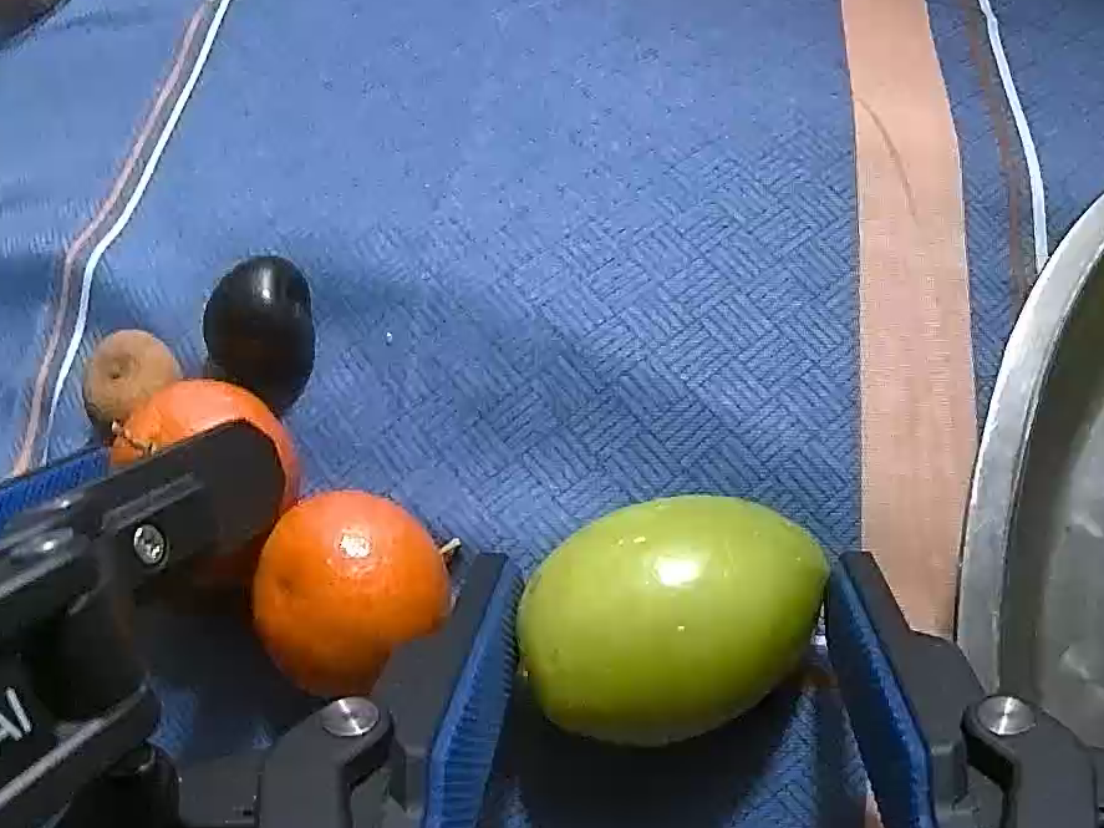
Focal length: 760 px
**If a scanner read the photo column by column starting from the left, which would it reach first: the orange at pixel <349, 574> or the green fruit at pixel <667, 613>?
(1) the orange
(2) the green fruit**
(1)

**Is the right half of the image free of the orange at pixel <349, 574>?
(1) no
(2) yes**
(2)

